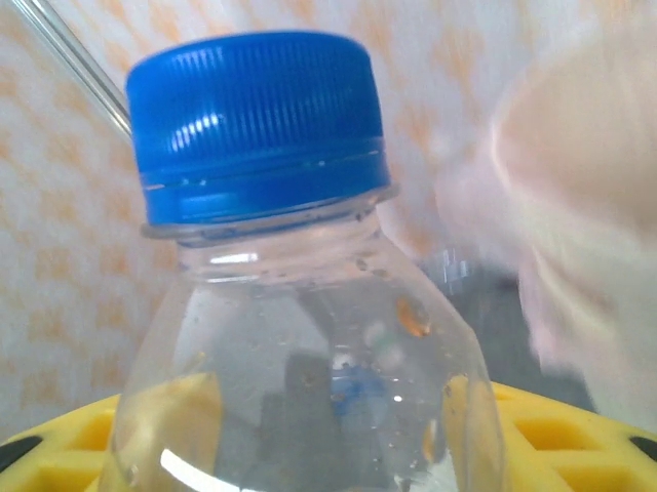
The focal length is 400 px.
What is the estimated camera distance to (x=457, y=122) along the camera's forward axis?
472 mm

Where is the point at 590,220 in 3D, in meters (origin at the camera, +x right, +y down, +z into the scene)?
(0.094, -0.008, 0.145)

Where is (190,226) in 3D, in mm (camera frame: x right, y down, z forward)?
(-27, -3, 77)

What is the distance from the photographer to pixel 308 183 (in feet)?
0.245

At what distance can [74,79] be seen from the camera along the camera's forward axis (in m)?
0.671

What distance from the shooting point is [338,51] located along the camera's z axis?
0.075 meters

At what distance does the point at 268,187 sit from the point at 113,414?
0.049 metres

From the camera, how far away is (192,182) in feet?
0.242

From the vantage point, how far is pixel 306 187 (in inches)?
2.94

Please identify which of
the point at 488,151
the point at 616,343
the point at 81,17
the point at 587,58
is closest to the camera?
the point at 616,343

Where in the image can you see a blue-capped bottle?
(261,308)

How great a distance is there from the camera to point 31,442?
0.204 ft

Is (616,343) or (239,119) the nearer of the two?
(239,119)

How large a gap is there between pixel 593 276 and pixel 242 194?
12.8 centimetres

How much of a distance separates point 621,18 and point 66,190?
0.740 metres

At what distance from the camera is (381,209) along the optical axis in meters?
0.624

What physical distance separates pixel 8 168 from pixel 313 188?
2.345 ft

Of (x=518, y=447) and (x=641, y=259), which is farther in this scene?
(x=641, y=259)
